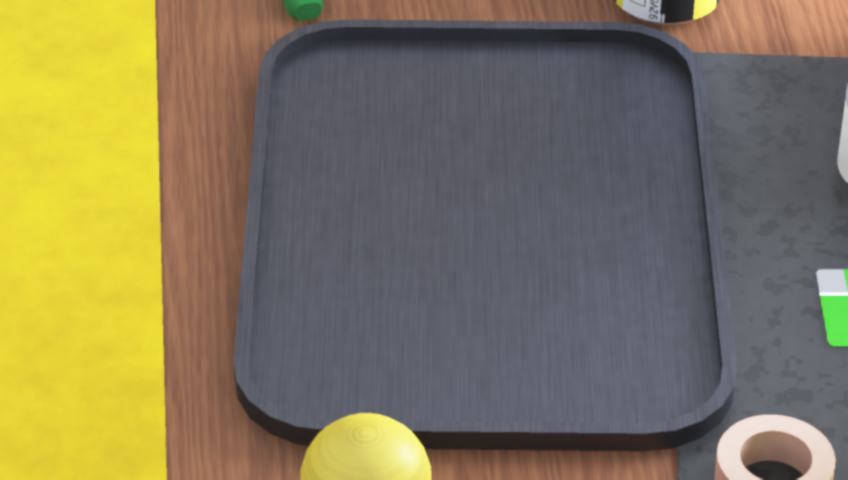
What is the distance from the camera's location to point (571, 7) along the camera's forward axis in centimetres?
149.8

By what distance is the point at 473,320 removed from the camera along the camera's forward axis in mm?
1301

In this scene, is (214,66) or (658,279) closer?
(658,279)

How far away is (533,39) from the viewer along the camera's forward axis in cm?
146.5

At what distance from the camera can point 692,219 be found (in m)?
1.357

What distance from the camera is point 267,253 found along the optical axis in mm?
1336

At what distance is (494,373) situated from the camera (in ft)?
4.181

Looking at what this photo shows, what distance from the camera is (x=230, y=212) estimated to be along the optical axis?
1.367 metres

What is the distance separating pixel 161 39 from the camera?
1474 millimetres

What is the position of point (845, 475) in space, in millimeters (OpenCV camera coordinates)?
(189, 105, 1231)

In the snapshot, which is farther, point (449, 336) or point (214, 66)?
point (214, 66)

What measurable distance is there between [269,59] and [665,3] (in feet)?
0.703

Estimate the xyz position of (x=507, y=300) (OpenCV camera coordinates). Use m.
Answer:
(0.040, 0.029, 1.312)

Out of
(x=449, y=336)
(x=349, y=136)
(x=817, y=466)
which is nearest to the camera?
(x=817, y=466)

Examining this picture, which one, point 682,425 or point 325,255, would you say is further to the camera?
point 325,255

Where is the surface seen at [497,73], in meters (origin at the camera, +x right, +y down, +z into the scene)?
(0.039, -0.087, 1.445)

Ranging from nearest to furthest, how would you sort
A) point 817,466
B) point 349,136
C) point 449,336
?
point 817,466, point 449,336, point 349,136

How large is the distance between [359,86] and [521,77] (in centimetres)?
8.5

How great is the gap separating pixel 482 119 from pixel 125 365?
2.602 feet

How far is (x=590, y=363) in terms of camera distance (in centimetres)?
128.0

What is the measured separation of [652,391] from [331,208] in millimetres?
198

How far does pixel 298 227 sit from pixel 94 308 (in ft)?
2.855

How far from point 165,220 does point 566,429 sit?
0.249 m
